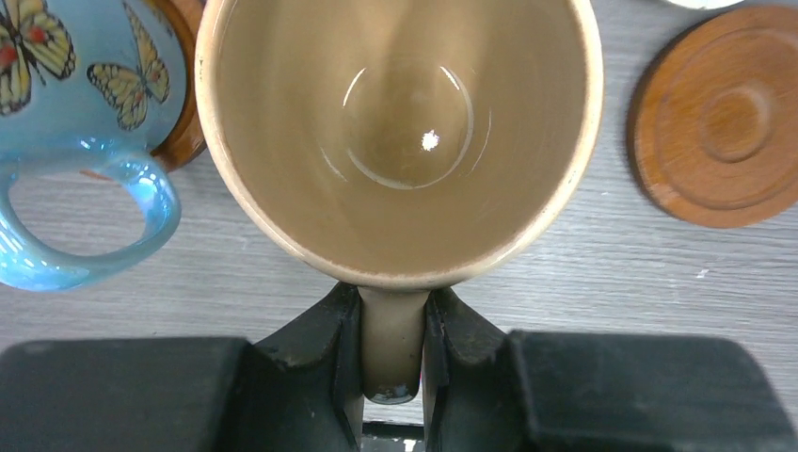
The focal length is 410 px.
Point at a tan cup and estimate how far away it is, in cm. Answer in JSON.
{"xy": [400, 113], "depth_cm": 16.1}
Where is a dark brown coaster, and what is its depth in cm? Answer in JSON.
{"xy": [716, 113], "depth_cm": 20.6}
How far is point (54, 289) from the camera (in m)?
0.120
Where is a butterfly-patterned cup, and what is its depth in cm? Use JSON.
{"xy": [92, 58], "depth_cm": 12.6}
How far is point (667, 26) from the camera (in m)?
0.201
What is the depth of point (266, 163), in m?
0.104
